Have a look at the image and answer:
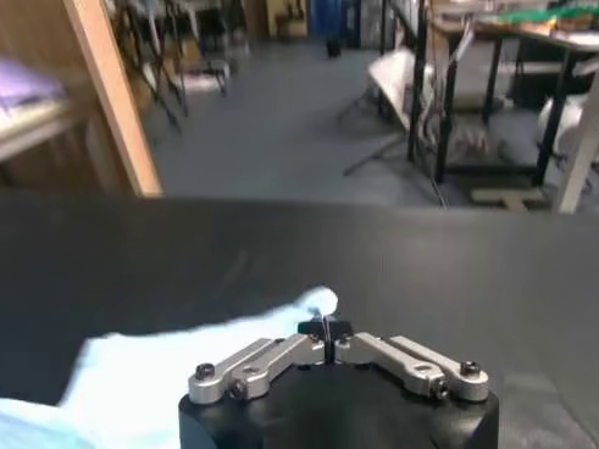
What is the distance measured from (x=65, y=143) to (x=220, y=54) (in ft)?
15.026

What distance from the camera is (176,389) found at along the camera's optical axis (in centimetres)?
24.6

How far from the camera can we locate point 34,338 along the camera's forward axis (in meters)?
0.272

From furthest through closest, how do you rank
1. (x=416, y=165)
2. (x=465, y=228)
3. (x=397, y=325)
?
1. (x=416, y=165)
2. (x=465, y=228)
3. (x=397, y=325)

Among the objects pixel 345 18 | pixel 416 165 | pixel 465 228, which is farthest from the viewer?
pixel 345 18

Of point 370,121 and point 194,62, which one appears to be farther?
point 194,62

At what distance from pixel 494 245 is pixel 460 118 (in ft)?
9.375

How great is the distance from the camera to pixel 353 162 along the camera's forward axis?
241.6cm

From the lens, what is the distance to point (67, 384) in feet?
0.782

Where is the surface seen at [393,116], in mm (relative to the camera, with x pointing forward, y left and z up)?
(3055, -714, 819)

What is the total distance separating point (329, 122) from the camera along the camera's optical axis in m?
3.054

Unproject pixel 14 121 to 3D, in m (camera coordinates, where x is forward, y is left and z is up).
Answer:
(0.783, 0.553, 0.199)

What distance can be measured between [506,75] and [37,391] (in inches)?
159.23

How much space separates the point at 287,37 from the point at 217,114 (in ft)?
12.774

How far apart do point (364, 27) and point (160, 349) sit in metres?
5.861

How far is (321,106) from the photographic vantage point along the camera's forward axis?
3.434 meters

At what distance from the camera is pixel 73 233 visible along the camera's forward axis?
38.3cm

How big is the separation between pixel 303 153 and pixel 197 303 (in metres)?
2.382

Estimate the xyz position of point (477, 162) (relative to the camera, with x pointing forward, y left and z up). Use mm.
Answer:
(2247, -1003, 346)

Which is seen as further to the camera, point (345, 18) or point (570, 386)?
point (345, 18)

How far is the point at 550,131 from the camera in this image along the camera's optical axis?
1815mm

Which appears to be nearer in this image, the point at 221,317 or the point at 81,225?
the point at 221,317

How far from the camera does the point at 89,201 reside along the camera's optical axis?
1.430ft
